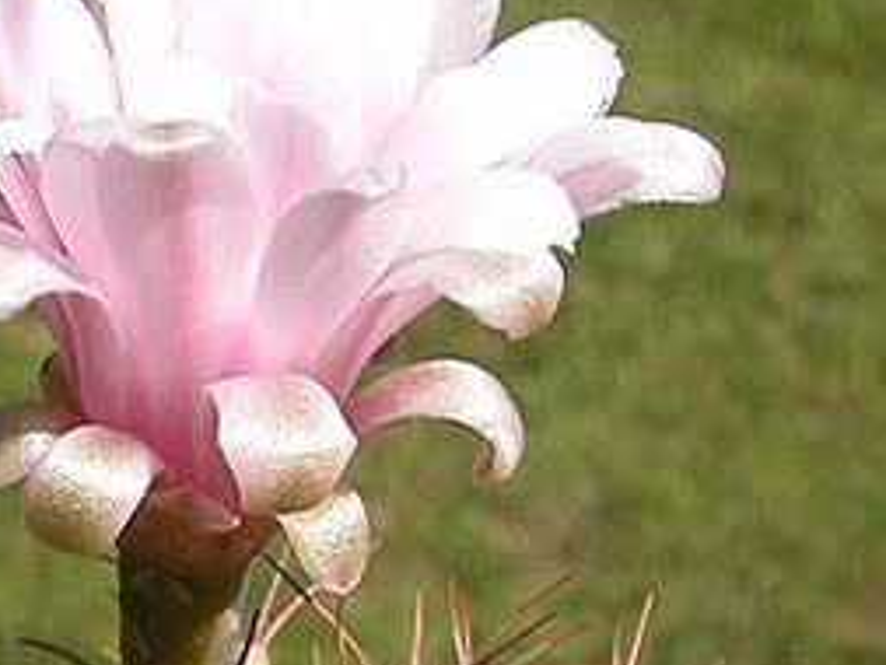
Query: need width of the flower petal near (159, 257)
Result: 1.1 cm
